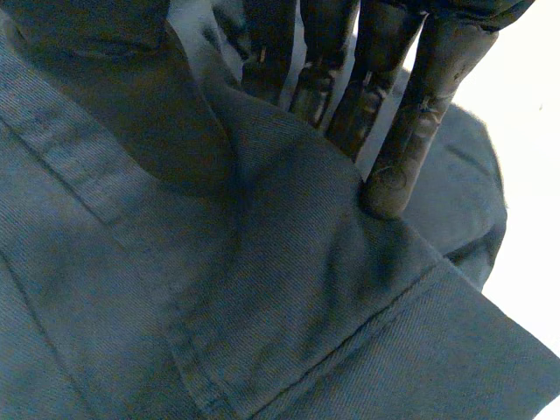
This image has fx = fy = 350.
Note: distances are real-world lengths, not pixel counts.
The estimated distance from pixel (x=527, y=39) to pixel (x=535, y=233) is 29.5 centimetres.
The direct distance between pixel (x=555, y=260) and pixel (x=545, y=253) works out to 1.4 centimetres.
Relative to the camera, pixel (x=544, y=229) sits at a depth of 54.3 centimetres.
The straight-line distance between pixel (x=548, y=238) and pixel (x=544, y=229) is 2.4 centimetres.
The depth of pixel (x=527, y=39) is 51.8 centimetres.
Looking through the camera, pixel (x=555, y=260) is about 48.0 centimetres away.
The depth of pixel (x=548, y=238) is 52.4 centimetres.
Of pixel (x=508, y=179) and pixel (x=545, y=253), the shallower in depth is pixel (x=545, y=253).
